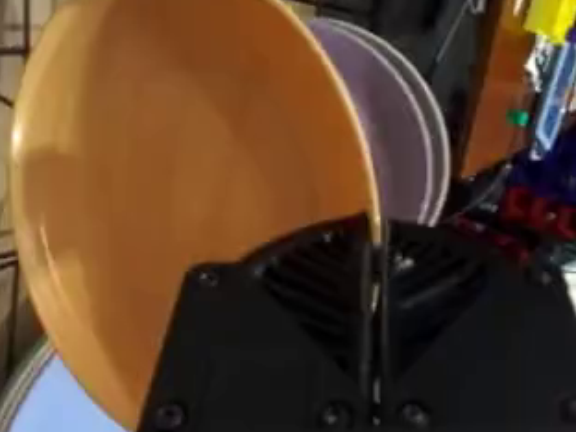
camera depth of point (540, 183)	448.7 centimeters.
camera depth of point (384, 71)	38.3 centimeters.
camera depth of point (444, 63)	302.1 centimeters.
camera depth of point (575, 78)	210.4 centimeters.
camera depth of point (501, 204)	465.7 centimeters.
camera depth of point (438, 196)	40.7 centimeters.
